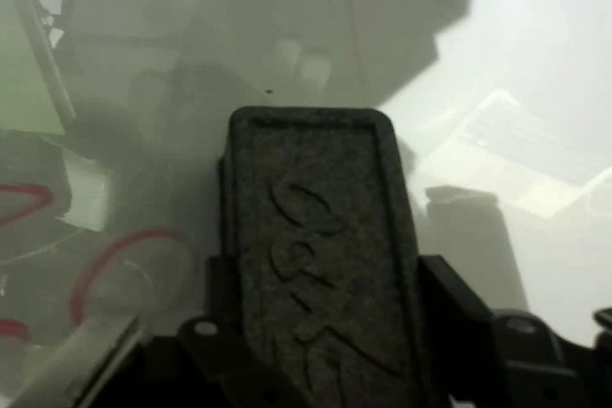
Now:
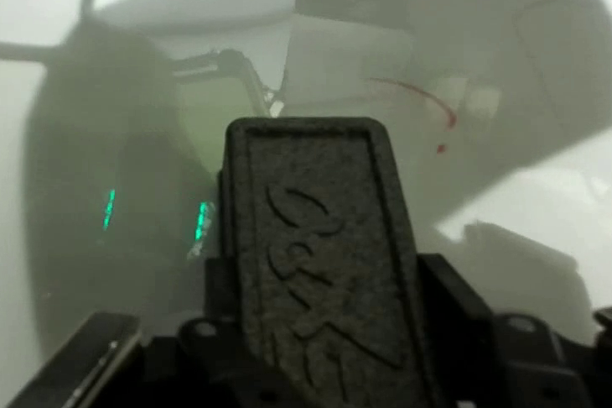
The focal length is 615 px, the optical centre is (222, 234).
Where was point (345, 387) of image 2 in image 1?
moved
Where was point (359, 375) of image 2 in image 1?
moved
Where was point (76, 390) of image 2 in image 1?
on the gripper
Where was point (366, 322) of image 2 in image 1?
moved
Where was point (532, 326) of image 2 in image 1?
on the gripper
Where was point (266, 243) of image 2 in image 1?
moved
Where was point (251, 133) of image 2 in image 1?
moved
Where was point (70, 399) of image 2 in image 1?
on the gripper
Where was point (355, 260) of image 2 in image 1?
moved
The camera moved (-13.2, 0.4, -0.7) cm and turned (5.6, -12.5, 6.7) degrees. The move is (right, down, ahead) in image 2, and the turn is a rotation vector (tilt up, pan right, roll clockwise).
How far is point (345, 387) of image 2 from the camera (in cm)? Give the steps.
Same point in image 1: it moved, so can't triangulate
Depth ≈ 13.6 cm
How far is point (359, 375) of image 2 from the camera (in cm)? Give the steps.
Same point in image 1: it moved, so can't triangulate
Depth ≈ 13.8 cm
